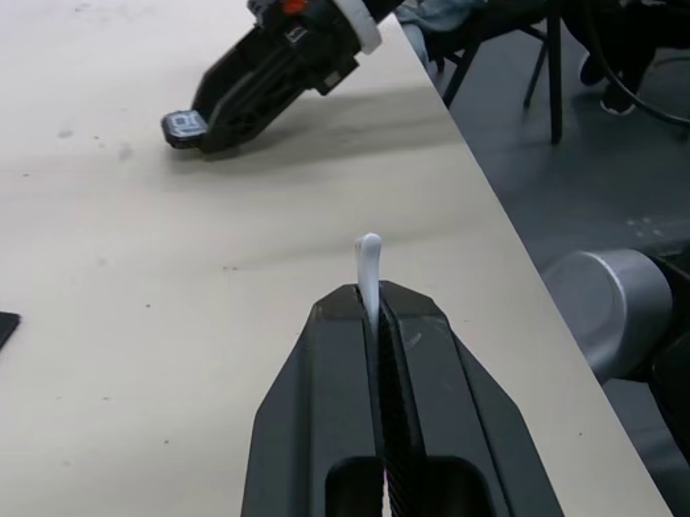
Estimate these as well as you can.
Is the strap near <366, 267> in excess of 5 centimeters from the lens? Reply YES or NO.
YES
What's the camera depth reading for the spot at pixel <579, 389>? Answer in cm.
21.2 centimeters
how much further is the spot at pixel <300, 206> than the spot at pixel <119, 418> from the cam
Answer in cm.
8.3 centimeters
